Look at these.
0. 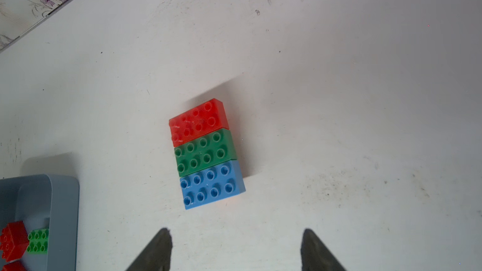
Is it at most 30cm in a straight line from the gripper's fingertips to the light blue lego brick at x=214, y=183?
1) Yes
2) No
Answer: 1)
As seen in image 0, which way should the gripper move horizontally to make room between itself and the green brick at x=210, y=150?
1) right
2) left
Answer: 1)
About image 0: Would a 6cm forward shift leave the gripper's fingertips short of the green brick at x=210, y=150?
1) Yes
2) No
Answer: 1)
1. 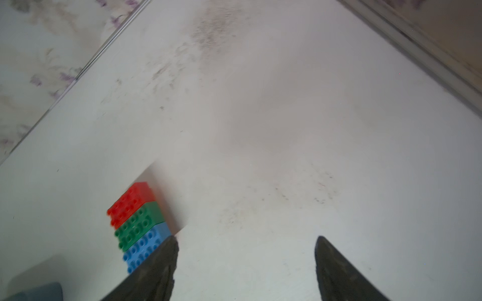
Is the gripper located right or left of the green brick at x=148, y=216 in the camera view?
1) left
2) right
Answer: 2)
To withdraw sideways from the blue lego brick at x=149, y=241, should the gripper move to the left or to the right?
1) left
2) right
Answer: 2)
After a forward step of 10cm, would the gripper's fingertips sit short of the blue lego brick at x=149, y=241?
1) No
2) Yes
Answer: 1)
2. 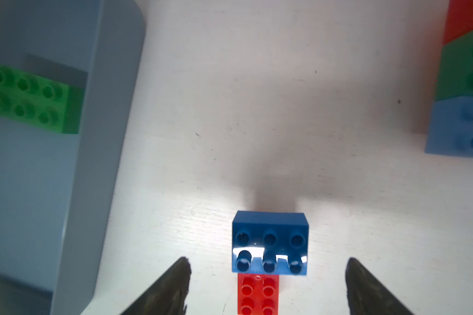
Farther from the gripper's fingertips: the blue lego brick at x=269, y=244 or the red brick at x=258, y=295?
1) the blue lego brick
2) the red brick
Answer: 2)
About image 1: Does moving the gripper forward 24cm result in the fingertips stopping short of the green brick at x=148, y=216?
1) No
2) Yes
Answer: 1)
